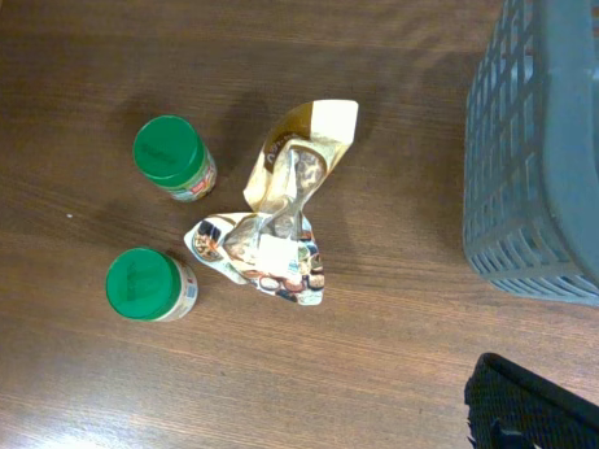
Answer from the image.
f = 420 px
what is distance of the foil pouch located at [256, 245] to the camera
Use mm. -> Depth: 401 millimeters.
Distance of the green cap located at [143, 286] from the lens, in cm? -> Maybe 38.0 centimeters.
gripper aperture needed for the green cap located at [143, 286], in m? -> My estimate is 0.068 meters.
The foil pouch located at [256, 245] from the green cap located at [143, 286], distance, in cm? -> Close to 11.0 centimeters.
